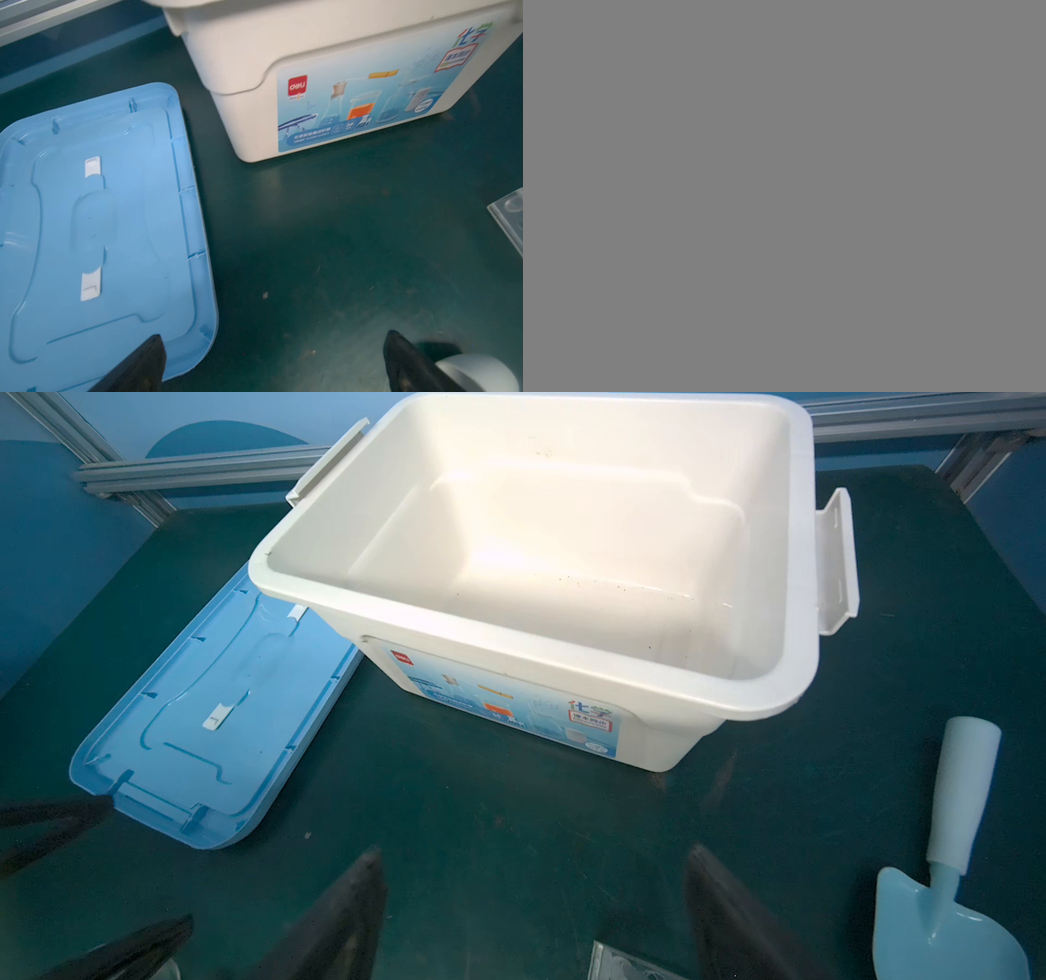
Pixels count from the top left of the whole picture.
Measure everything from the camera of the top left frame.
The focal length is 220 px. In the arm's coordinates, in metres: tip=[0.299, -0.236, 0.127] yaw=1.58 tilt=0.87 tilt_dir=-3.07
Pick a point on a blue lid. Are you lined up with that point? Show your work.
Blue lid: pixel (92, 238)
Spot straight below the gripper: (278, 328)
Offset right in the picture ≈ -0.192 m
Offset up in the picture ≈ 0.082 m
Picture right, in the arm's axes = (cos(yaw), sin(yaw)) = (cos(1.58), sin(1.58)) = (-0.009, 1.000)
Picture up, in the arm's axes = (-sin(yaw), cos(yaw)) = (-1.000, -0.009)
Move = offset right * picture right + offset up * picture up = -0.192 * (-0.009, 1.000) + 0.082 * (-1.000, -0.009) = (-0.080, -0.193) m
Goal = tip + move = (0.299, -0.236) + (-0.080, -0.193) = (0.219, -0.429) m
Distance to move = sqrt((-0.080)^2 + (-0.193)^2) = 0.209 m
Lined up (within 0.02 m)? 0.209 >= 0.02, so no
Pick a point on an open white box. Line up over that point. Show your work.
Open white box: pixel (336, 85)
Spot straight below the gripper: (278, 328)
Offset right in the picture ≈ 0.054 m
Offset up in the picture ≈ 0.168 m
Picture right, in the arm's axes = (cos(yaw), sin(yaw)) = (cos(1.58), sin(1.58)) = (-0.009, 1.000)
Picture up, in the arm's axes = (-sin(yaw), cos(yaw)) = (-1.000, -0.009)
Move = offset right * picture right + offset up * picture up = 0.054 * (-0.009, 1.000) + 0.168 * (-1.000, -0.009) = (-0.168, 0.052) m
Goal = tip + move = (0.299, -0.236) + (-0.168, 0.052) = (0.131, -0.184) m
Distance to move = sqrt((-0.168)^2 + 0.052^2) = 0.176 m
Lined up to begin with (within 0.02 m)? 0.176 >= 0.02, so no
